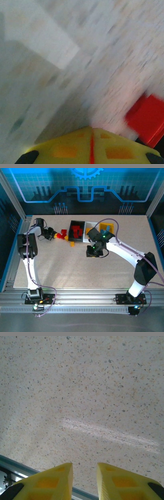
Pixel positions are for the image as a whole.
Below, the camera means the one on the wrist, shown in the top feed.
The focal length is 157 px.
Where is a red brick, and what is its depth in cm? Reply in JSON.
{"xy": [150, 118], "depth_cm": 11.4}
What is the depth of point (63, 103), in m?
0.066
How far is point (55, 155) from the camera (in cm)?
6.5
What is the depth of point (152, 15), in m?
0.077
